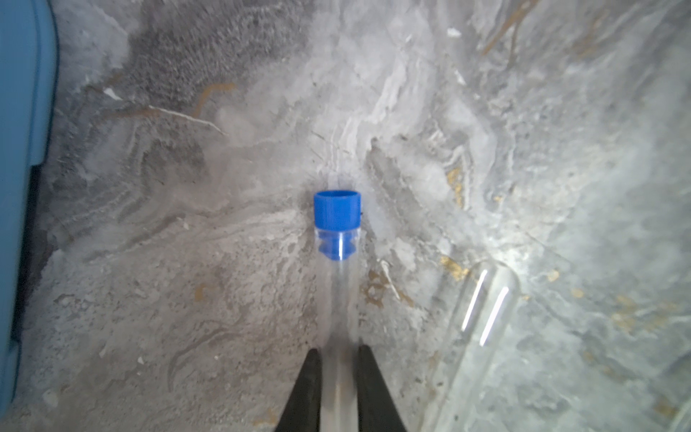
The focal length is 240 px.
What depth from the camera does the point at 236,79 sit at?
8.5cm

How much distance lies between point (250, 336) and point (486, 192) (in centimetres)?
10.5

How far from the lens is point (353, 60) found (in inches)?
3.06

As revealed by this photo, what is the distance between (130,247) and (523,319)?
15.8 cm

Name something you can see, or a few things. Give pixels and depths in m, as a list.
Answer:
- blue cap (337, 213): 0.076 m

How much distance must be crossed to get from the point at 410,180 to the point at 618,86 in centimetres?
6.1

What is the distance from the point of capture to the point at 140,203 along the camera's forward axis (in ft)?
0.33

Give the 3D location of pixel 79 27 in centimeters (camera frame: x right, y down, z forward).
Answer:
(-9.7, -6.8, 9.0)

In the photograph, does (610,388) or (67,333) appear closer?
(610,388)

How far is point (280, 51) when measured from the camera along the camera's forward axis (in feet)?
0.27

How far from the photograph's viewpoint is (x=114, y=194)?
0.10m

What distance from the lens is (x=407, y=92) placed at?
0.252 feet

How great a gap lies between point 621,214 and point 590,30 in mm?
50

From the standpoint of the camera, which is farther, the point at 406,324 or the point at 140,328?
the point at 140,328

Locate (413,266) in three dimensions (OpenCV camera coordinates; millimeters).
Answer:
(27, 15, 87)

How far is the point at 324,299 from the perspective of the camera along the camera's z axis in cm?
9.3

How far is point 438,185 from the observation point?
0.264 feet
